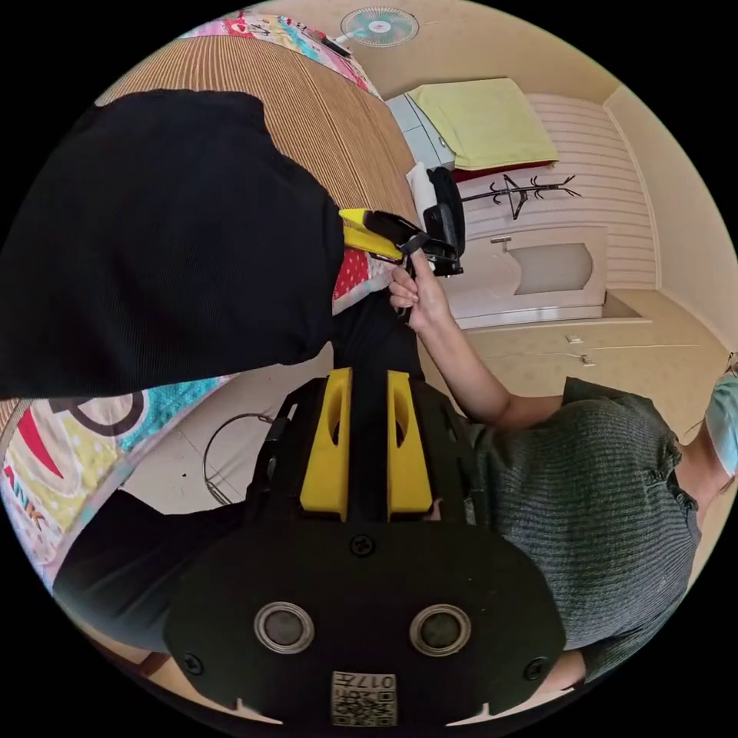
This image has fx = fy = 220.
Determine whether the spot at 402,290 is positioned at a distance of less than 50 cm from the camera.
yes
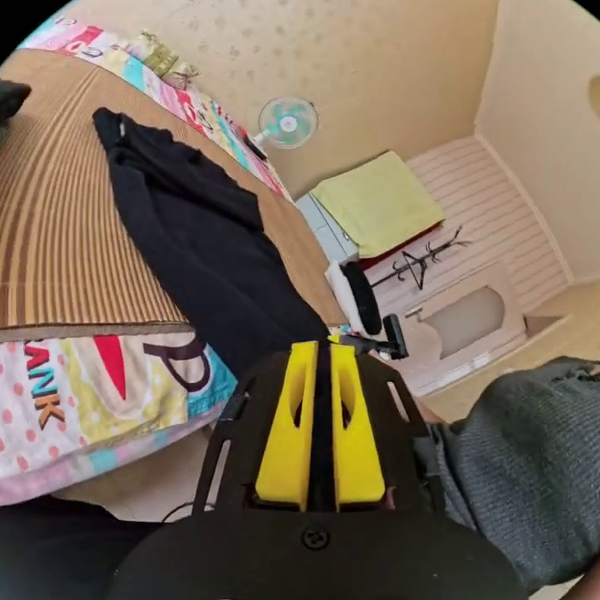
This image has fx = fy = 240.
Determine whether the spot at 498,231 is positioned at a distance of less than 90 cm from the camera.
no
